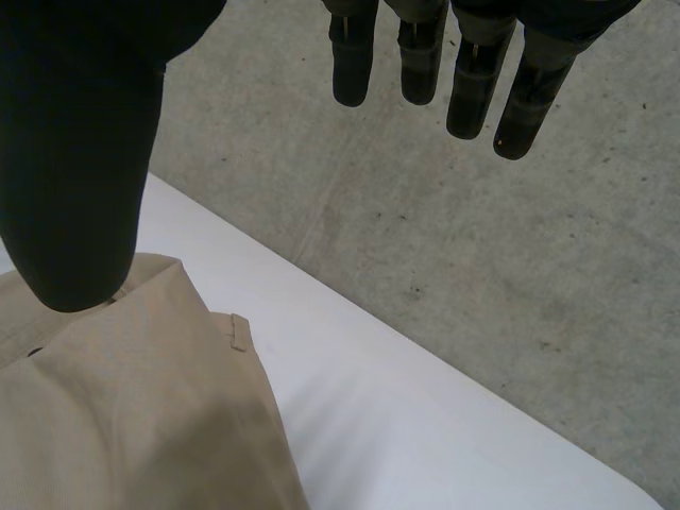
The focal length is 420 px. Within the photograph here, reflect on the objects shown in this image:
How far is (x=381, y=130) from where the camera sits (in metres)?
0.657

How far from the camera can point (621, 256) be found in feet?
1.836

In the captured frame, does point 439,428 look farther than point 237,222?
No

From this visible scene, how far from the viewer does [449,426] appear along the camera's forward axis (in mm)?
500

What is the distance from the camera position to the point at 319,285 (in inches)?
28.06

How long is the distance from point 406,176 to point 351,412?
36.6cm

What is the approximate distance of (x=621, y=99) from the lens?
1.756 feet

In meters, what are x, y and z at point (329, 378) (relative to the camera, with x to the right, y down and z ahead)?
(-0.007, 0.149, 0.489)

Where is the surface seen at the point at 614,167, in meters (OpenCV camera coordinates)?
(0.368, -0.111, 0.549)

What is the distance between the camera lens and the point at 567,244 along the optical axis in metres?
0.582

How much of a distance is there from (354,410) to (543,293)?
0.335 metres

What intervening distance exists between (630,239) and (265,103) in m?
0.595

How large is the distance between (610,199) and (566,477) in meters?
0.365

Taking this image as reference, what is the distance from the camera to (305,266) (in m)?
0.737

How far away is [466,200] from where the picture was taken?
2.047 feet

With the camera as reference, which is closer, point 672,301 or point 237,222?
point 672,301

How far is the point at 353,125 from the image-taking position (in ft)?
2.209

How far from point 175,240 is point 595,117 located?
2.061 ft

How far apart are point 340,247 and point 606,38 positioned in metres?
0.466

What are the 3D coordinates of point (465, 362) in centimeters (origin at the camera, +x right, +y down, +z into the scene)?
(20.3, 17.5, 65.6)

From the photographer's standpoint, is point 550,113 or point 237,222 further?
point 237,222
